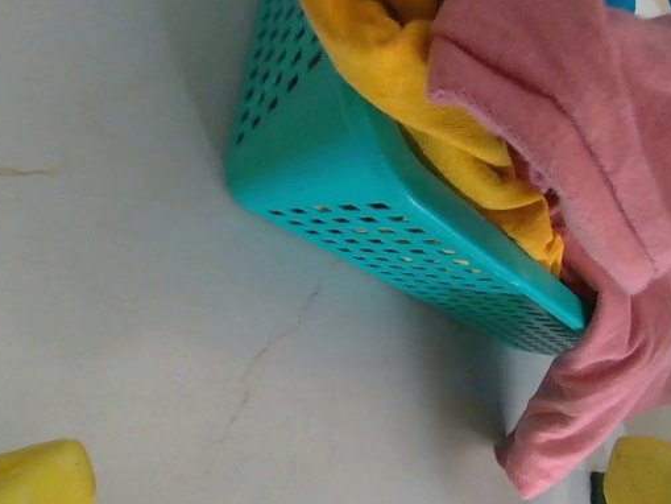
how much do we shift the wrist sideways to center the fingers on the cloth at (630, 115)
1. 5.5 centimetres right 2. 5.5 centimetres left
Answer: 1
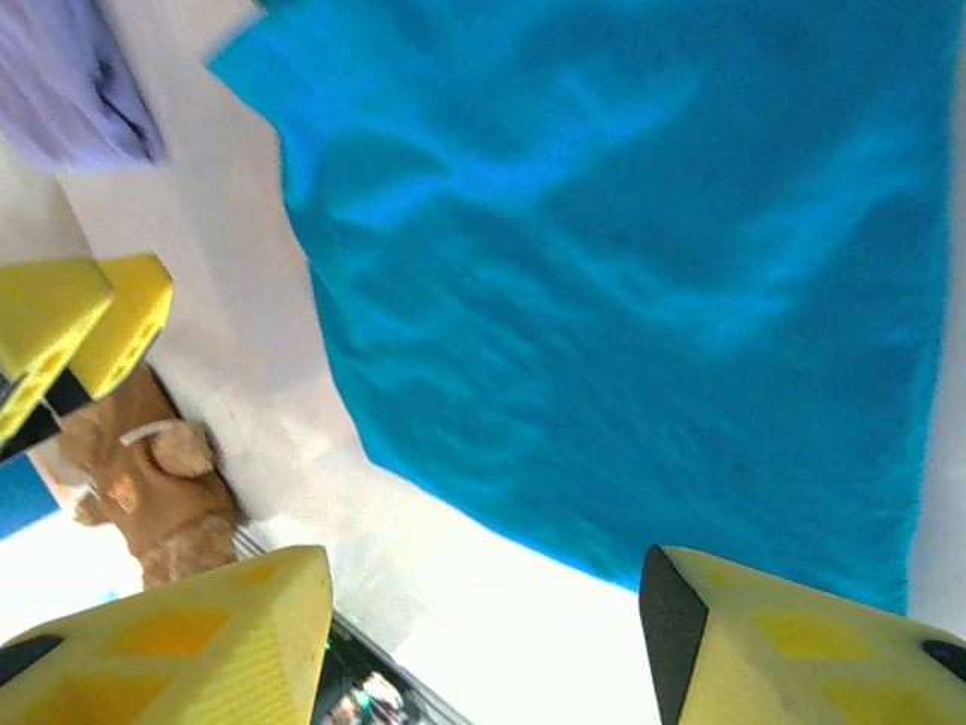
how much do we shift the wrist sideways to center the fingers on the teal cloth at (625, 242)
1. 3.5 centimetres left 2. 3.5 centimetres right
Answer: 2
